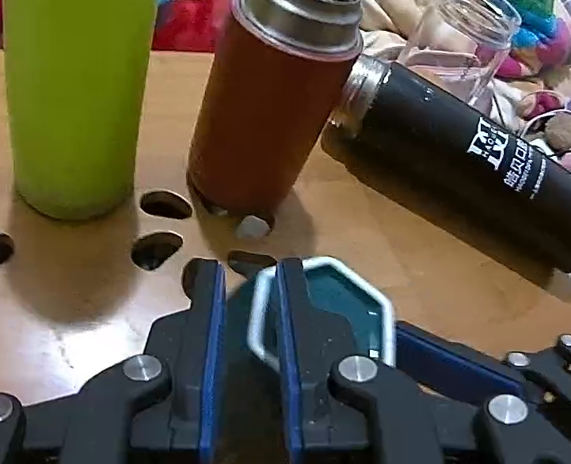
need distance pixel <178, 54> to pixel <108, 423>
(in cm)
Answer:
30.3
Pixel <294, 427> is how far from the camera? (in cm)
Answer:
7.4
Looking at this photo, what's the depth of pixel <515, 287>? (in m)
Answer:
0.296
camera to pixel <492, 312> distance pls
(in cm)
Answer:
27.8
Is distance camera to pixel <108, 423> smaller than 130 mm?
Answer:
yes
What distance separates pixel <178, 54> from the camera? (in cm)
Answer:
32.2
